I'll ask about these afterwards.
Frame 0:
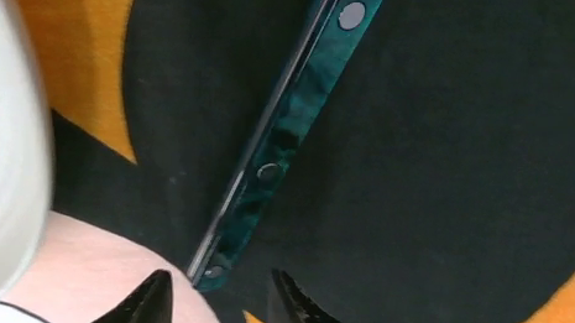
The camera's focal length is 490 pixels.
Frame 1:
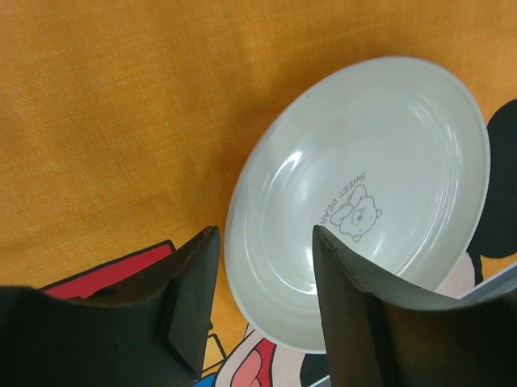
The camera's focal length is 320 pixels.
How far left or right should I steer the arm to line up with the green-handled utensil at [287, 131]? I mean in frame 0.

right by 0.019 m

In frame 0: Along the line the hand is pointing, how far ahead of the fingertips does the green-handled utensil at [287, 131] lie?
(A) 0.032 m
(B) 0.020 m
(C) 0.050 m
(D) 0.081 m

(B)

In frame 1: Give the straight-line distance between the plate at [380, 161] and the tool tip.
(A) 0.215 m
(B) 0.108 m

(B)

